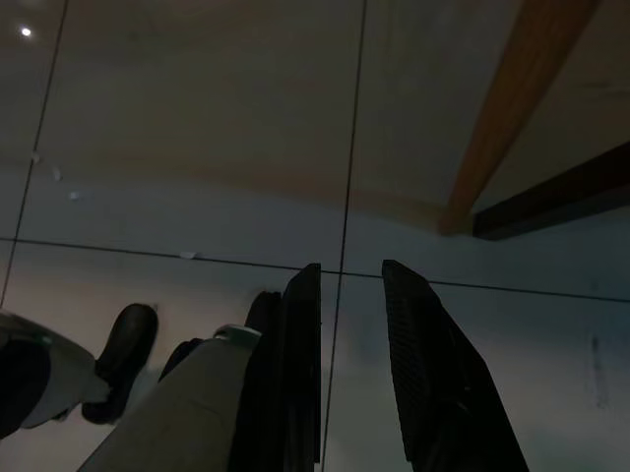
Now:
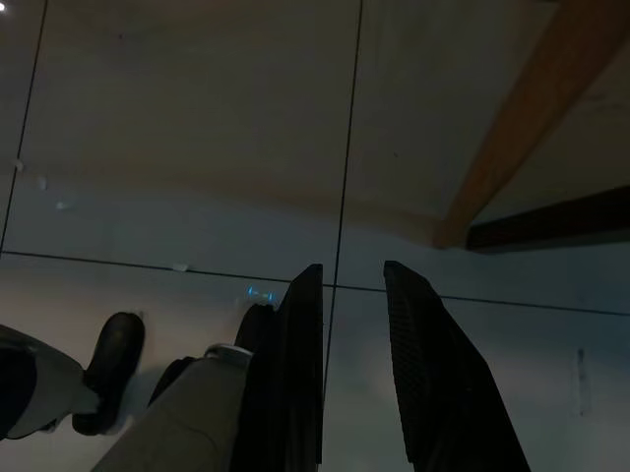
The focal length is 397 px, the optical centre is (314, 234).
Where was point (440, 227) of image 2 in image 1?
[446, 214]
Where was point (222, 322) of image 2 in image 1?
[229, 308]
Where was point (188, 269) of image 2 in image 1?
[195, 257]
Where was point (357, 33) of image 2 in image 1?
[362, 31]
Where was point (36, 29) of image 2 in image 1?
[56, 33]
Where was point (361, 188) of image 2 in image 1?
[367, 177]
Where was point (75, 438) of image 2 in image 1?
[85, 426]
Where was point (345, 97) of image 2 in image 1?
[350, 91]
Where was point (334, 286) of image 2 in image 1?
[340, 273]
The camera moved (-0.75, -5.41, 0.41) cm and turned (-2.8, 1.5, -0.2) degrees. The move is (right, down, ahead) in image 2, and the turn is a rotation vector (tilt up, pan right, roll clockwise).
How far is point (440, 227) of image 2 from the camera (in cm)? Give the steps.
Same point in image 1: (446, 214)
Lens distortion: small
Without the rotation = (446, 214) rotated by (2.8, -1.5, 0.2) degrees = (435, 195)
Shift in y = 195 − 227 = -32 px
Pixels from centre = 195 − 234 = -39 px
Depth = (focal length × move down − pixels from centre × move ahead) / shift = (397 × (-5.41) − (-39) × 0.41) / (-32) = (-2147.77 − (-15.99)) / (-32) = -2131.78 / (-32) = 66.6 cm
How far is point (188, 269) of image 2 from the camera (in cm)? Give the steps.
Same point in image 1: (195, 257)
Lens distortion: small
Without the rotation = (195, 257) rotated by (2.8, -1.5, 0.2) degrees = (184, 237)
Shift in y = 237 − 269 = -32 px
Pixels from centre = 237 − 234 = 3 px
Depth = (focal length × move down − pixels from centre × move ahead) / shift = (397 × (-5.41) − 3 × 0.41) / (-32) = (-2147.77 − 1.23) / (-32) = -2149 / (-32) = 67.2 cm
